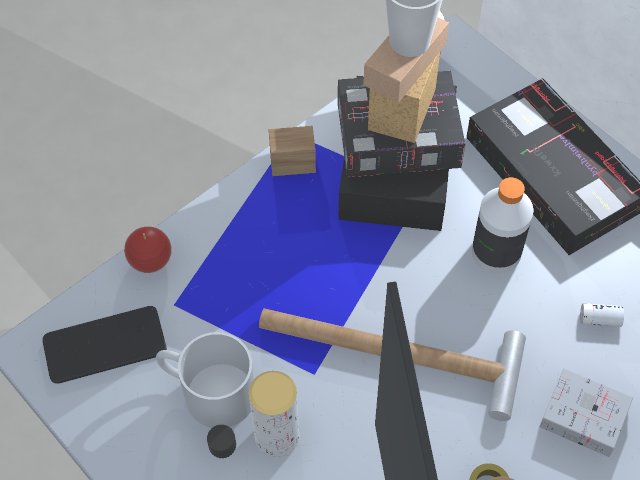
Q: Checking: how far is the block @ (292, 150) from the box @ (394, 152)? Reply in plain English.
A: Between the block @ (292, 150) and the box @ (394, 152), the distance is 0.5 feet.
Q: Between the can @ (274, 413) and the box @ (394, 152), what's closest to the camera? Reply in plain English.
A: In the depth comparison of the can @ (274, 413) and the box @ (394, 152), the closer one is the can.
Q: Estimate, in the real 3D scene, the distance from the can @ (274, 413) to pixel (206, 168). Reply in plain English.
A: Going straight from the can @ (274, 413) to pixel (206, 168) covers 4.5 feet.
